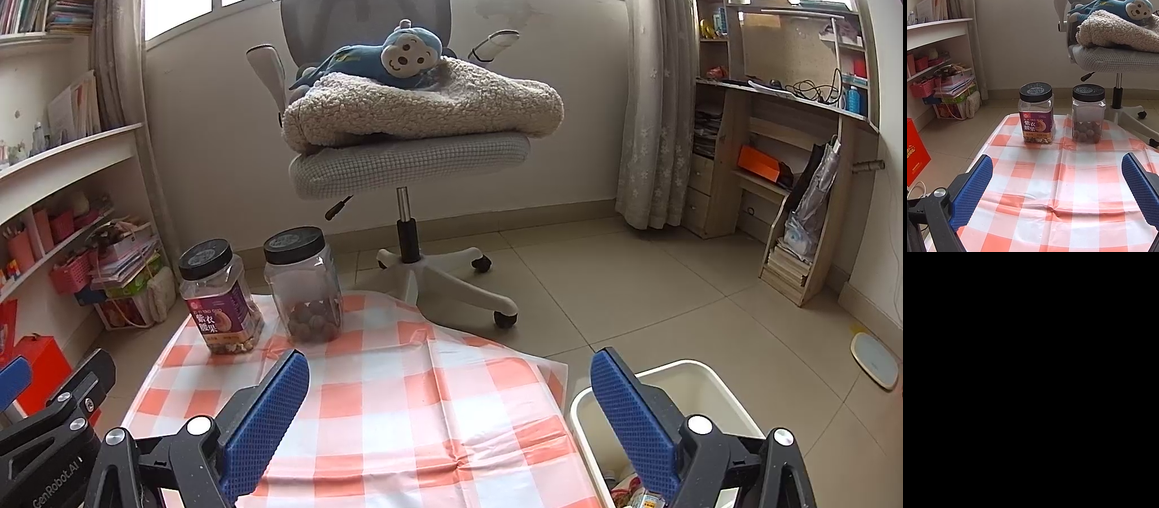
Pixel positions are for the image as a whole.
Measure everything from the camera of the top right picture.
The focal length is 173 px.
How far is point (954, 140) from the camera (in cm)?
98.6
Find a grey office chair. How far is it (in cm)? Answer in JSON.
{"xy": [1117, 56], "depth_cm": 52.4}
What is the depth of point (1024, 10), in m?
1.137
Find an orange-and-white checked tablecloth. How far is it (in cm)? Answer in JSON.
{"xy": [1061, 194], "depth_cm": 36.2}
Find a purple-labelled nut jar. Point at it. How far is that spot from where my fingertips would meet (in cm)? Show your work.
Where the fingertips would meet: pixel (1057, 155), depth ≈ 13.1 cm
Purple-labelled nut jar: pixel (1036, 118), depth ≈ 48.2 cm
Forward = object depth - fingertip depth = 48.2 - 13.1 = 35.1 cm
Right of the fingertips ≈ -5.8 cm
Down from the fingertips ≈ -1.2 cm
Straight-line distance = √(forward² + right² + down²) = √(35.1² + (-5.8)² + (-1.2)²) = 35.6 cm
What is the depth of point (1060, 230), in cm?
28.0
